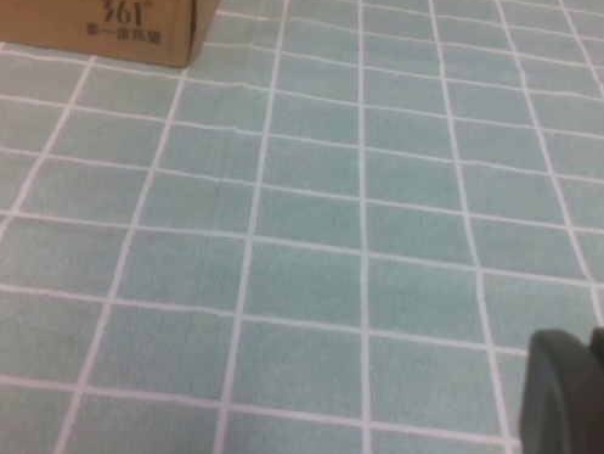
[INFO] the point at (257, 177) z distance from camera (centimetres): 33.5
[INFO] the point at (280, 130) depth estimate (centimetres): 36.3
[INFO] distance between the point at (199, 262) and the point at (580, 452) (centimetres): 22.3
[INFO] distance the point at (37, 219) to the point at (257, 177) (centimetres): 9.5
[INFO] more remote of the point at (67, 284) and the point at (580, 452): point at (67, 284)
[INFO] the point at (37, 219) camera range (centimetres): 29.8
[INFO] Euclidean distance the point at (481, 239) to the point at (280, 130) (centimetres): 11.2
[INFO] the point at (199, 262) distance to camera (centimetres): 29.2
